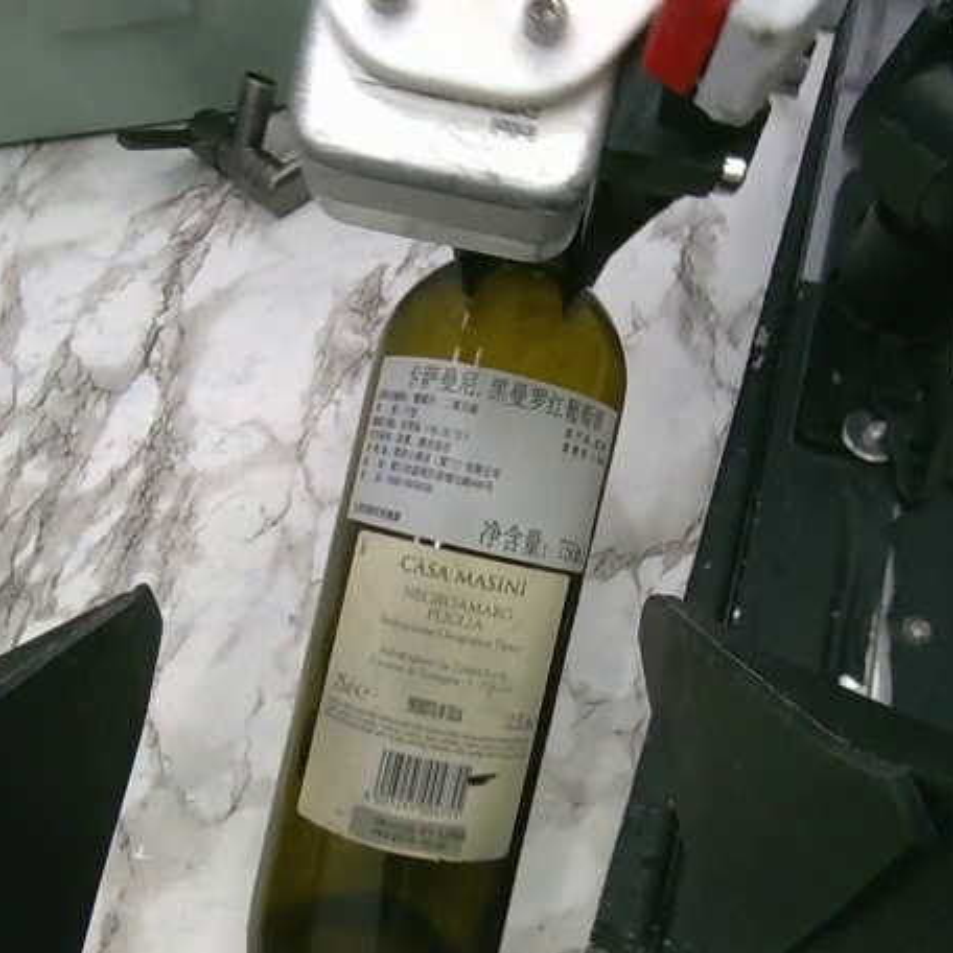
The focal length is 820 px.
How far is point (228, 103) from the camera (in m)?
0.52
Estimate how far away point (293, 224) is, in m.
0.49
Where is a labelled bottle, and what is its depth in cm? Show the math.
Pixel: (496, 385)
Edges: (317, 613), (562, 668)
Apparent size = sqrt((562 - 317)^2 + (668 - 613)^2) = 251 px
Physical size ≈ 6.8 cm
Depth = focal length * physical size / apparent size = 820 * 6.8 / 251 = 22.2 cm
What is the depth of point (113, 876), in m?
0.32
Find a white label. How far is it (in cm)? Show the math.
Pixel: (444, 636)
Edges: (398, 853), (464, 553)
Apparent size = sqrt((464 - 398)^2 + (853 - 553)^2) = 307 px
Physical size ≈ 7.9 cm
Depth = focal length * physical size / apparent size = 820 * 7.9 / 307 = 21.1 cm
